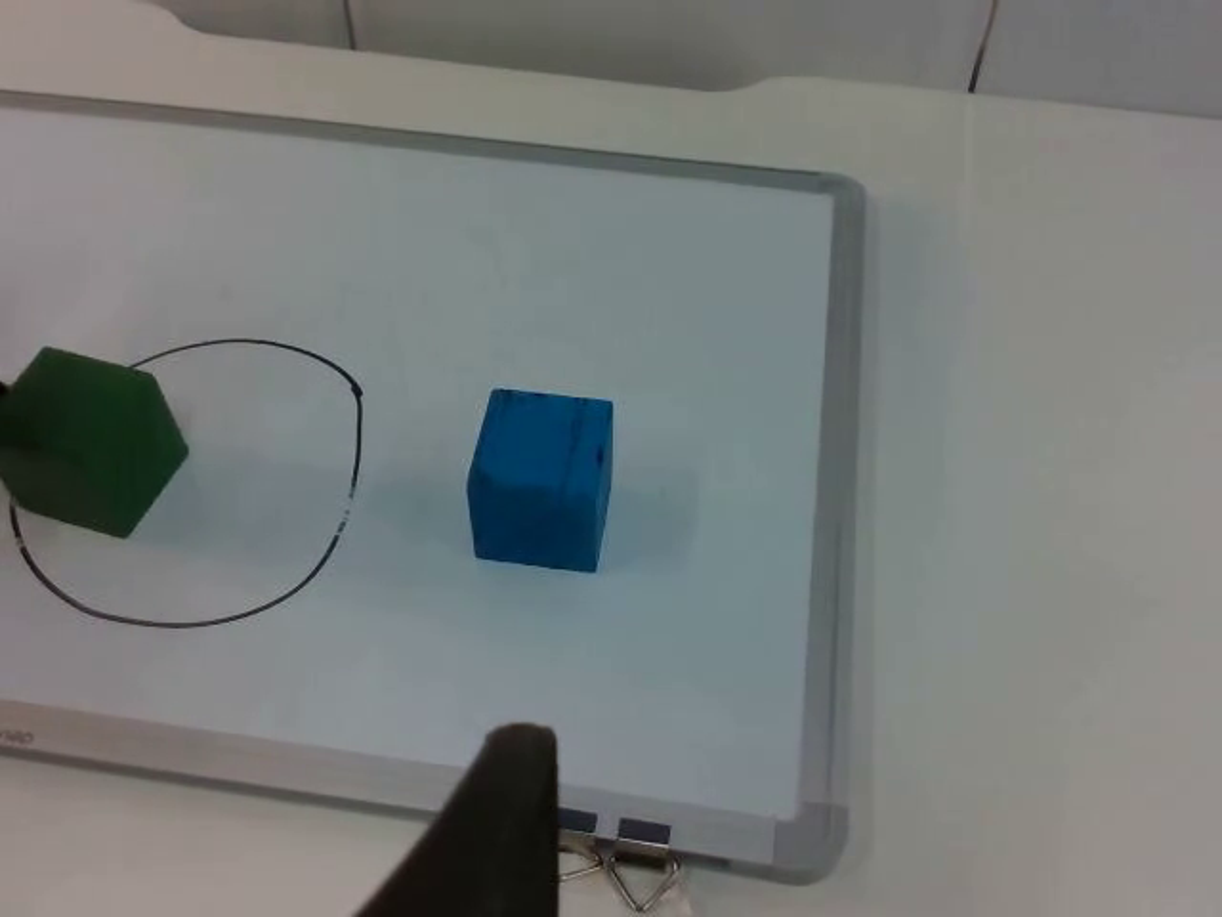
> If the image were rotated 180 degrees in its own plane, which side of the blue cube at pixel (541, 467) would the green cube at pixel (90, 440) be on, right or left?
right
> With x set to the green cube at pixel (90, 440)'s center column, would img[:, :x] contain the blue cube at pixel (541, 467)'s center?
no
